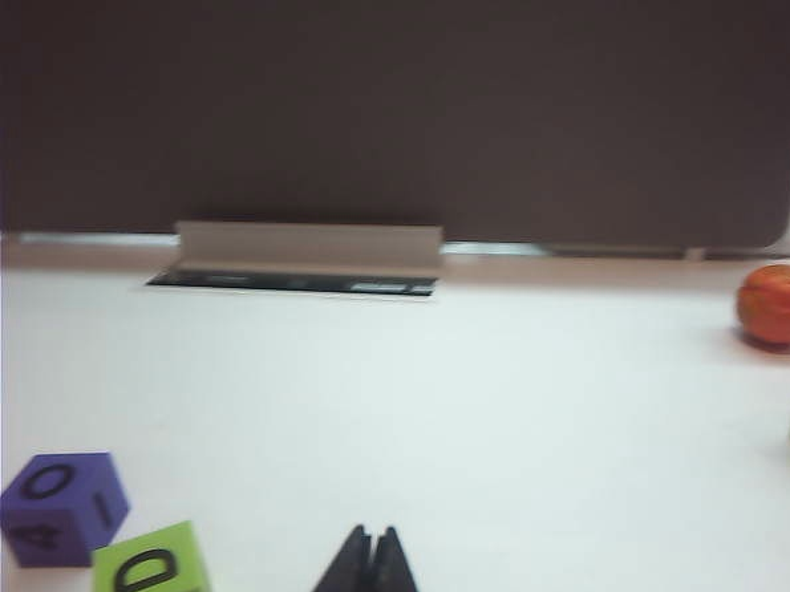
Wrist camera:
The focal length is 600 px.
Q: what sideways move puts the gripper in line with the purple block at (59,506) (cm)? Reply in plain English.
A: Laterally, the purple block at (59,506) lies away from the gripper tips by 21.4 centimetres to the left.
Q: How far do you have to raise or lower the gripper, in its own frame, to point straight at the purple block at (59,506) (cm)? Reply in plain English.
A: For the arm to point straight at the purple block at (59,506), its up/down shift in the tool frame is 20.0 centimetres down.
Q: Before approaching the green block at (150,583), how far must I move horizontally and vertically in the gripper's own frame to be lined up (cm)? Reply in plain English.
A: Aligning the claw with the green block at (150,583) in gripper coordinates takes 13.6 centimetres to the left and 19.4 centimetres down.
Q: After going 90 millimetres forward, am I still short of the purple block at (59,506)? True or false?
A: True
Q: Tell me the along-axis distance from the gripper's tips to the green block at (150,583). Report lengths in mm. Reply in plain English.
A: The approach-axis offset between the TCP and the green block at (150,583) is 126 millimetres.
